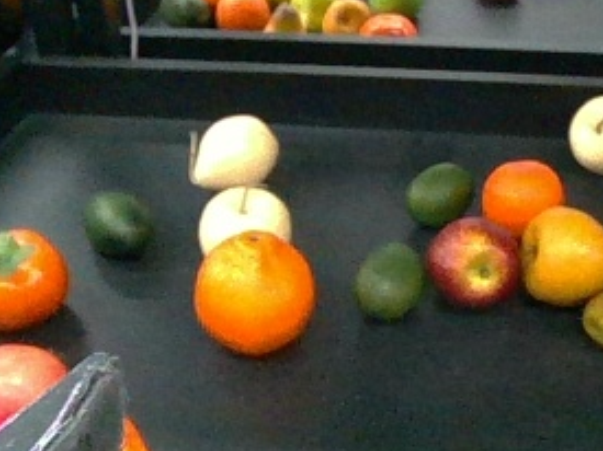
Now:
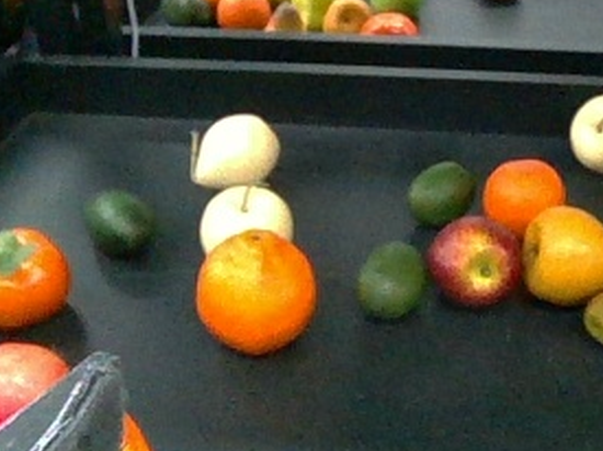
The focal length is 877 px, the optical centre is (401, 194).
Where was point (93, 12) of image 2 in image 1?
[91, 13]
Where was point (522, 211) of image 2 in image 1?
[521, 212]
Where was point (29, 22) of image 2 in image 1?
[28, 24]
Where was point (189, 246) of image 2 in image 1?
[187, 247]
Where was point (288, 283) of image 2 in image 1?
[286, 284]
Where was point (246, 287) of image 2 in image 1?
[245, 289]
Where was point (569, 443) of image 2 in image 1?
[567, 444]
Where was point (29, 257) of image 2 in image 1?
[27, 258]
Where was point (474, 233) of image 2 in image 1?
[473, 234]
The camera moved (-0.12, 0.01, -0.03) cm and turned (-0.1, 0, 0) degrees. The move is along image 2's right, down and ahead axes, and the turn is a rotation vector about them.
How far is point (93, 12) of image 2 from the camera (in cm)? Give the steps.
Same point in image 1: (91, 13)
Lens distortion: small
With the camera's turn undone = (91, 13) rotated by (0.1, 0, 0) degrees = (91, 11)
Parallax in x = 91 - 93 = -2 px, too small to triangulate
Estimated depth ≈ 110.5 cm
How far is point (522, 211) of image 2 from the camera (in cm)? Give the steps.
Same point in image 1: (521, 212)
Lens distortion: small
With the camera's turn undone = (521, 212) rotated by (0.1, 0, 0) degrees = (521, 210)
Parallax in x = 521 - 522 = -1 px, too small to triangulate
Estimated depth ≈ 83.7 cm
